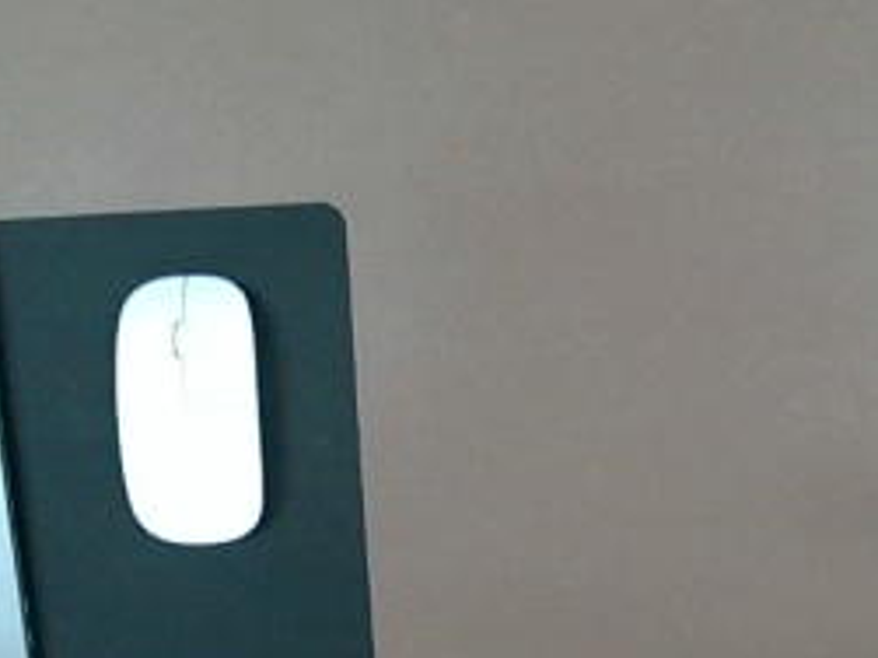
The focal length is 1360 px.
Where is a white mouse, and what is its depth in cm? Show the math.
Position in the image: (187, 393)
Edges: (188, 278), (188, 544)
Span in the image = 544 - 278 = 266 px
Actual span ≈ 11.3 cm
Depth = focal length * actual span / span in the image = 1360 * 11.3 / 266 = 57.8 cm
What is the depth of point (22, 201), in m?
0.57
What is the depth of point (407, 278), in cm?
57.9
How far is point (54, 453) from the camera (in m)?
0.58
